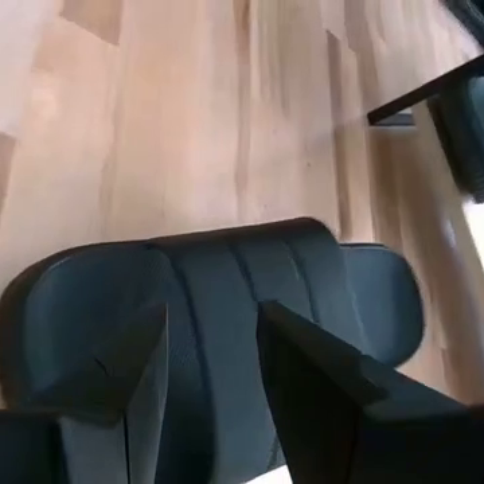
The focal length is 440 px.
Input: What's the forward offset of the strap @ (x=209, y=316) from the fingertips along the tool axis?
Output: About 3.6cm
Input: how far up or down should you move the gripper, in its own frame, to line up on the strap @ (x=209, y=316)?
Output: Down 2.1cm
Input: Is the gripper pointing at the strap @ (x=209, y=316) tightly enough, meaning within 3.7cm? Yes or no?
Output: Yes
